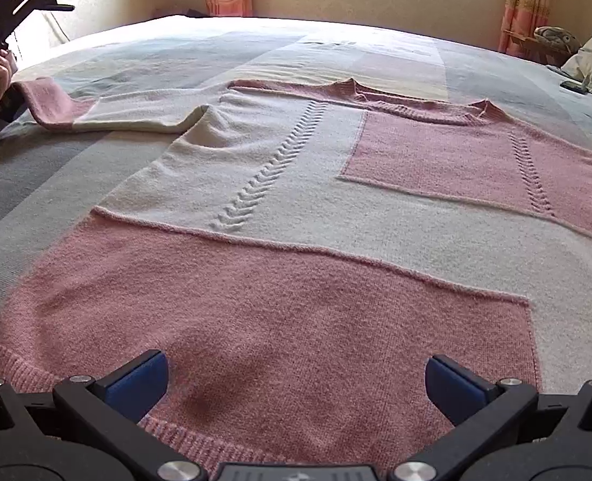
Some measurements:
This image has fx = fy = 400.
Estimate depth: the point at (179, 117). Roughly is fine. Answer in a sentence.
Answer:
Looking through the camera, the point at (179, 117) is about 40 centimeters away.
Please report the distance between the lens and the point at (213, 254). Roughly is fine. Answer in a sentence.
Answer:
The point at (213, 254) appears at a camera distance of 23 centimeters.
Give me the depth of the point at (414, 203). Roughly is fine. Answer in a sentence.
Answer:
The distance from the camera to the point at (414, 203) is 28 centimeters.
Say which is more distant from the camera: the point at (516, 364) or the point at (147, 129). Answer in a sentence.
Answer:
Of the point at (516, 364) and the point at (147, 129), the more remote from the camera is the point at (147, 129).
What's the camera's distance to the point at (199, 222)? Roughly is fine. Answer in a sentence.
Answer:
Measured from the camera, the point at (199, 222) is 26 centimeters away.
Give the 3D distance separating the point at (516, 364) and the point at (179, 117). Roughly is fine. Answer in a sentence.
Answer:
A string stretched from the point at (516, 364) to the point at (179, 117) would measure 38 centimeters.
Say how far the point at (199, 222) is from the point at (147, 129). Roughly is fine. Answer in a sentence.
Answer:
The point at (199, 222) and the point at (147, 129) sit about 19 centimeters from each other.
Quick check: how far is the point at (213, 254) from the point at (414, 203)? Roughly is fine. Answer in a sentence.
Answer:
The distance from the point at (213, 254) to the point at (414, 203) is 15 centimeters.
